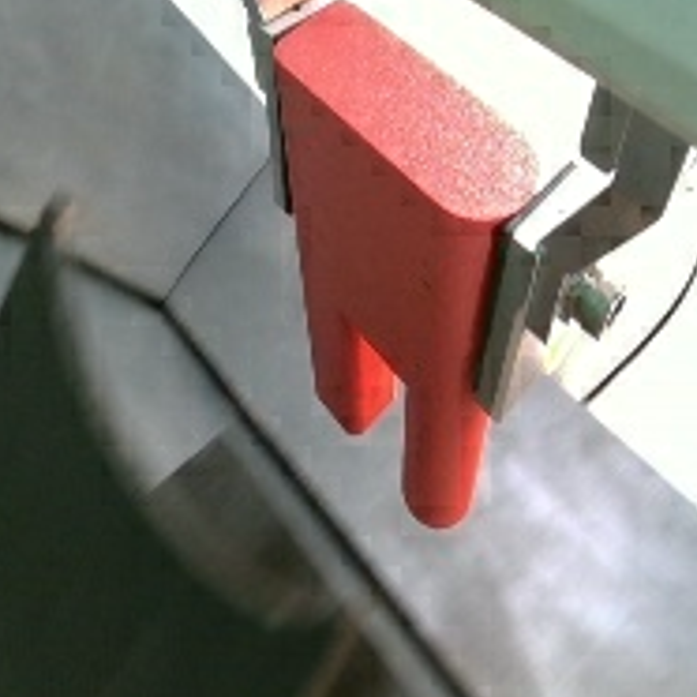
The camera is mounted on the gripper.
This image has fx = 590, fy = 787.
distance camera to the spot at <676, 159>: 84mm.
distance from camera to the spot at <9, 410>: 149mm.
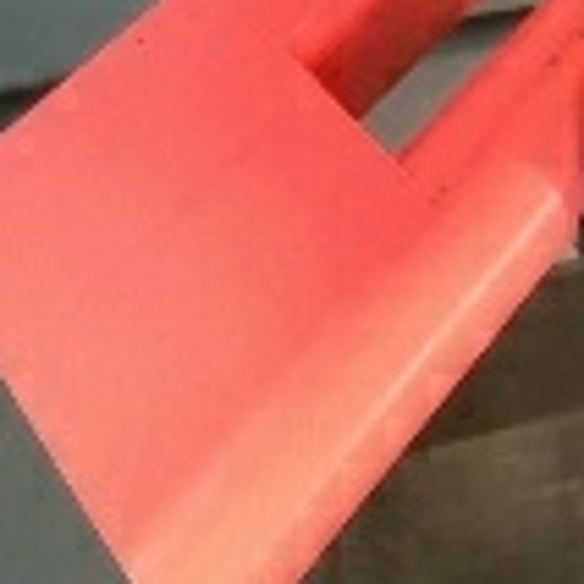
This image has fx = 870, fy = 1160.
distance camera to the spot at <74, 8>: 358mm.
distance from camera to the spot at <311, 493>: 109mm.
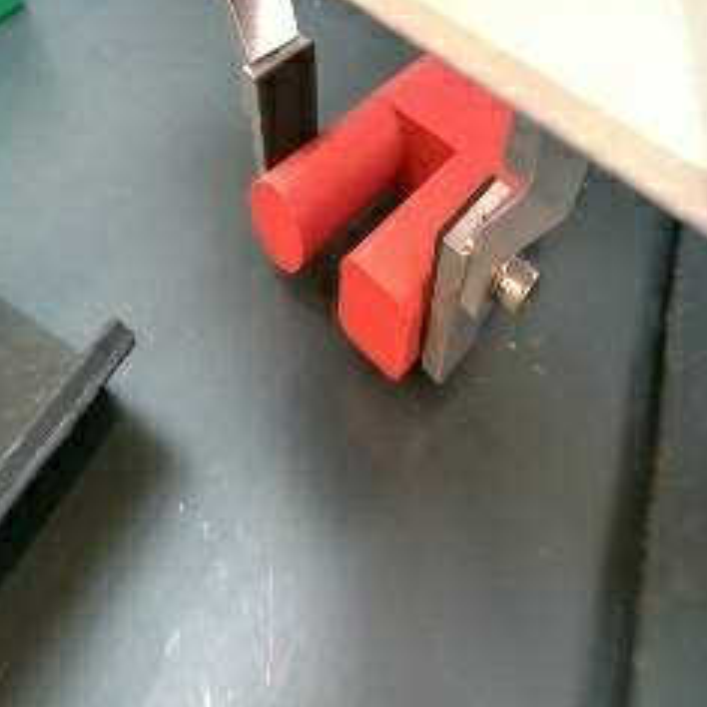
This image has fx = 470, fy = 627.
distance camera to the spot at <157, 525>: 120mm.
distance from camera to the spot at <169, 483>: 125mm.
